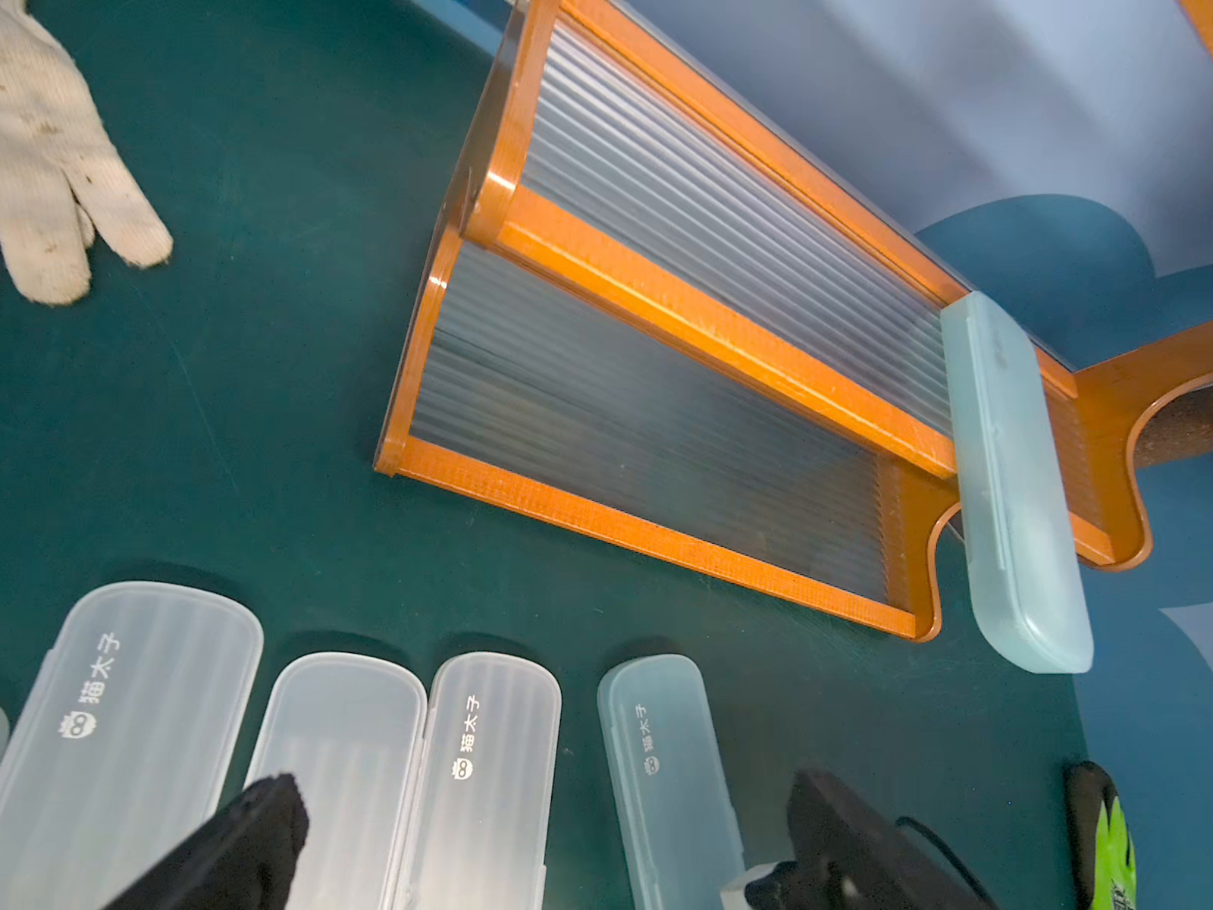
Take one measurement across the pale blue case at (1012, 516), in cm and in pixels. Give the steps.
Real span: about 20.3 cm
Opposite edges: (970, 293), (1042, 673)
Apparent span = sqrt((1042 - 970)^2 + (673 - 293)^2) = 387 px
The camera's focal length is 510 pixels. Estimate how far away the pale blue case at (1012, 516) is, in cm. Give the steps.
Depth = focal length * real span / apparent span = 510 * 20.3 / 387 = 26.8 cm
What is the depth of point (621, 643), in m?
0.336
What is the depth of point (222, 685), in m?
0.226
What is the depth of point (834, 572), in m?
0.435
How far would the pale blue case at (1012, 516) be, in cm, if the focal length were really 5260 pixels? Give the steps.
Depth = focal length * real span / apparent span = 5260 * 20.3 / 387 = 275.9 cm
